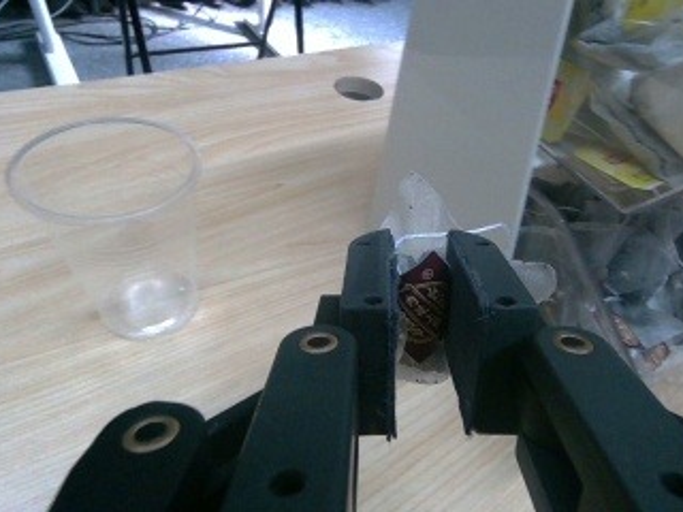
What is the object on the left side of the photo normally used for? It is normally used for holding drinks.
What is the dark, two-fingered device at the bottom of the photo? A robotic gripper
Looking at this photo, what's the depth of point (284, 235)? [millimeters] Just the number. 310
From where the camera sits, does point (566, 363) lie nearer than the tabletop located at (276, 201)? yes
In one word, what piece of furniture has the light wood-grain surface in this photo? Table
